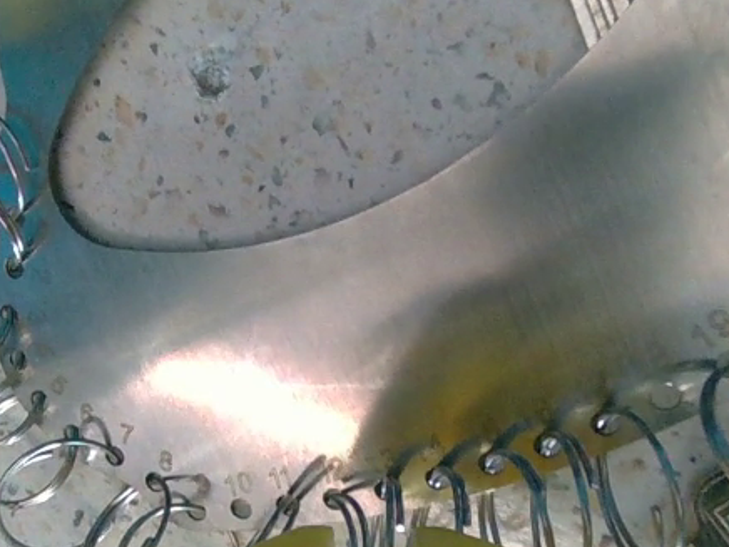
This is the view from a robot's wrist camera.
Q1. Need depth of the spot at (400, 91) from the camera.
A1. Seen from the camera, the spot at (400, 91) lies at a depth of 10.2 centimeters.

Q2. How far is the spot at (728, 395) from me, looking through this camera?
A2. The spot at (728, 395) is at a depth of 9.5 centimeters.

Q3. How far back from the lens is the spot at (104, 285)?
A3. The spot at (104, 285) sits 12.2 centimeters from the camera.

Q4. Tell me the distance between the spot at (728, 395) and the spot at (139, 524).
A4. The distance of the spot at (728, 395) from the spot at (139, 524) is about 11.0 centimeters.

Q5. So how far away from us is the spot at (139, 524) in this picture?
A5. Measured from the camera, the spot at (139, 524) is 12.9 centimeters away.

